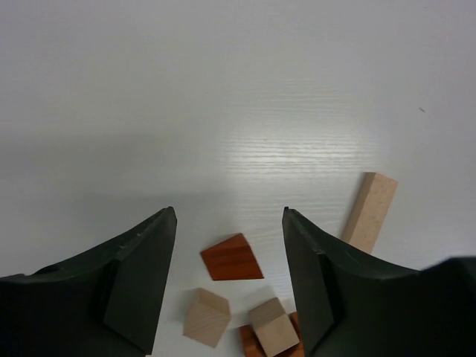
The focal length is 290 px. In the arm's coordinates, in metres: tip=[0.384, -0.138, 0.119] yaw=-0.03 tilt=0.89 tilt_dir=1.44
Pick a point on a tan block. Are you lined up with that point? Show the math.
Tan block: at (209, 316)
Spot straight below the gripper: (217, 201)
Error right in the image ≈ -0.009 m
Error up in the image ≈ -0.091 m
Image right, in the arm's axes = (cos(yaw), sin(yaw)) = (cos(-0.03), sin(-0.03)) = (1.000, -0.030)
Image up, in the arm's axes = (-sin(yaw), cos(yaw)) = (0.030, 1.000)
Move = error right · image right + error up · image up = -0.009 · (1.000, -0.030) + (-0.091) · (0.030, 1.000) = (-0.012, -0.091) m
Target = tip + move = (0.384, -0.138) + (-0.012, -0.091) = (0.372, -0.229) m
Length of the move = √((-0.012)² + (-0.091)²) = 0.092 m
Lined up (within 0.02 m)? 0.092 ≥ 0.02, so no
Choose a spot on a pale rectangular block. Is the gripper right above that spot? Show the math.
Pale rectangular block: at (377, 190)
Spot straight below the gripper: (217, 201)
Error right in the image ≈ 0.144 m
Error up in the image ≈ 0.008 m
Image right, in the arm's axes = (cos(yaw), sin(yaw)) = (cos(-0.03), sin(-0.03)) = (1.000, -0.030)
Image up, in the arm's axes = (-sin(yaw), cos(yaw)) = (0.030, 1.000)
Move = error right · image right + error up · image up = 0.144 · (1.000, -0.030) + 0.008 · (0.030, 1.000) = (0.144, 0.004) m
Target = tip + move = (0.384, -0.138) + (0.144, 0.004) = (0.528, -0.134) m
Length of the move = √(0.144² + 0.004²) = 0.144 m
Lined up (within 0.02 m)? 0.144 ≥ 0.02, so no
